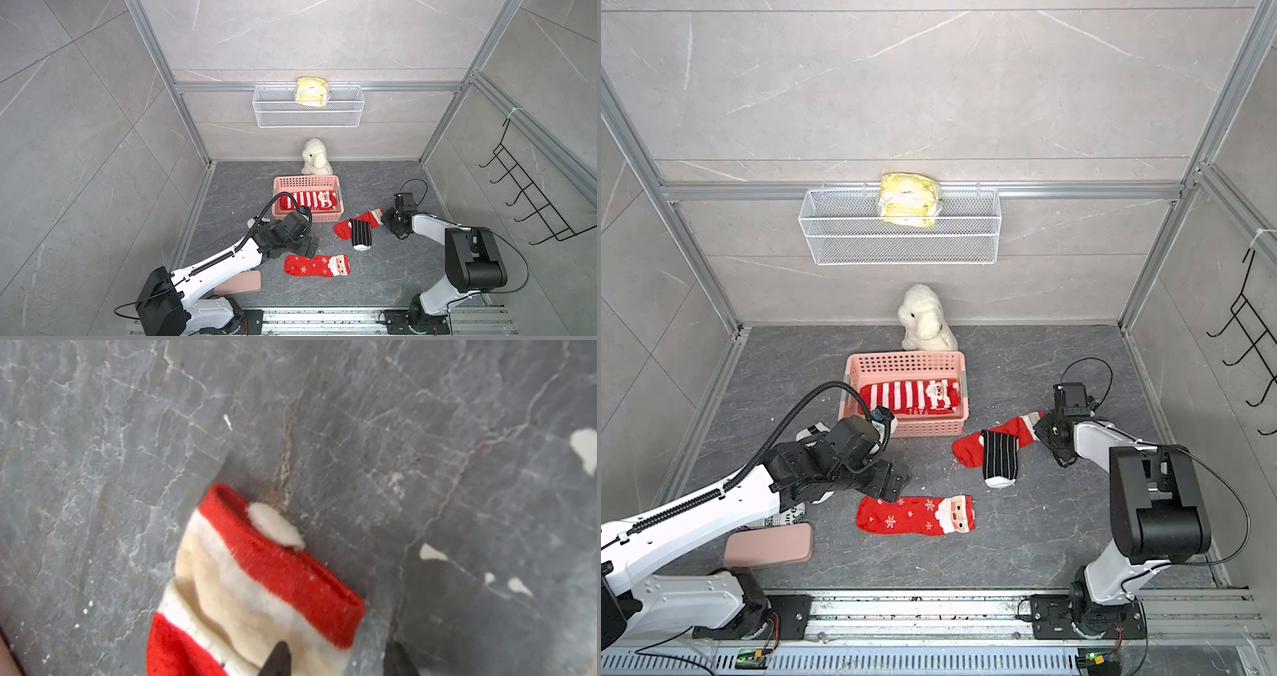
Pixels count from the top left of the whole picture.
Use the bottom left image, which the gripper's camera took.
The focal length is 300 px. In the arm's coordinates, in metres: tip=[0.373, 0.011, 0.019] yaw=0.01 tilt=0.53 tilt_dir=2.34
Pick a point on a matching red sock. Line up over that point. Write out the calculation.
Matching red sock: pixel (253, 587)
Going straight down, the gripper lands at: (343, 655)
Gap right in the image: about -0.031 m
Gap up in the image: about 0.017 m
Image right, in the arm's axes = (cos(yaw), sin(yaw)) = (cos(0.01), sin(0.01)) = (1.000, 0.010)
Image up, in the arm's axes = (-sin(yaw), cos(yaw)) = (-0.010, 1.000)
Move = gap right * image right + gap up * image up = -0.031 * (1.000, 0.010) + 0.017 * (-0.010, 1.000) = (-0.031, 0.017) m
Goal = tip + move = (0.373, 0.011) + (-0.031, 0.017) = (0.342, 0.028) m
Length of the move = sqrt((-0.031)^2 + 0.017^2) = 0.035 m
Lined up before moving (within 0.02 m)? 0.035 >= 0.02, so no
